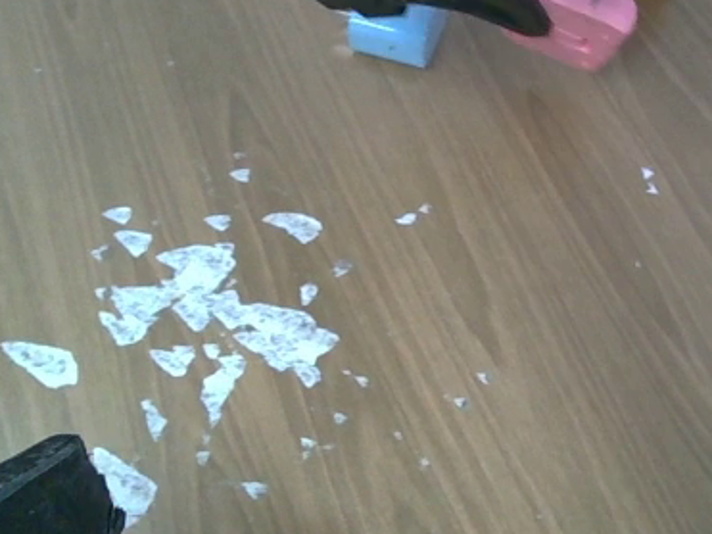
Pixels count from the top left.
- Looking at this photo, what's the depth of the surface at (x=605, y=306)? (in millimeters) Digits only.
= 331
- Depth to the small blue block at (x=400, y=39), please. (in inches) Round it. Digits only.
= 15
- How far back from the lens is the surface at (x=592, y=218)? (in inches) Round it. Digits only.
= 14
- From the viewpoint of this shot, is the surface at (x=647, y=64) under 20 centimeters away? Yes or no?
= no
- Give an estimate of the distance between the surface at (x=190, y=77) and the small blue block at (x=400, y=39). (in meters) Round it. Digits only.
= 0.11
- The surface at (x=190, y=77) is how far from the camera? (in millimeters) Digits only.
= 402
